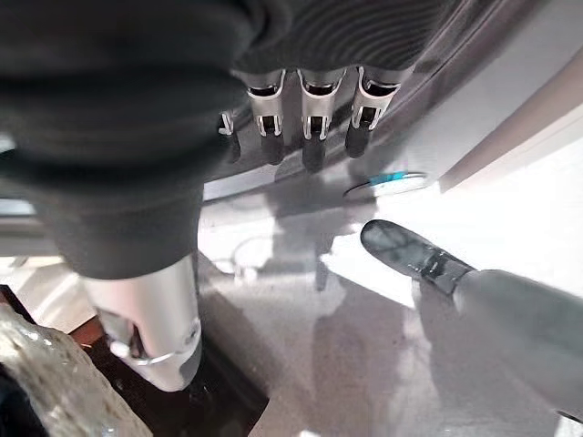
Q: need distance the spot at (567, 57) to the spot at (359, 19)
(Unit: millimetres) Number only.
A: 183
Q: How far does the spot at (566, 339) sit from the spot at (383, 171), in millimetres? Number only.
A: 263
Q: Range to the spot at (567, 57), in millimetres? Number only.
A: 158
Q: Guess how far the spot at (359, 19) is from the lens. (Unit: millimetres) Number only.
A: 61
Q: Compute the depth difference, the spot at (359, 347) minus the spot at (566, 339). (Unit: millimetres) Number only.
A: 366
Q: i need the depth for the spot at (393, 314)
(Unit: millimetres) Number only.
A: 534
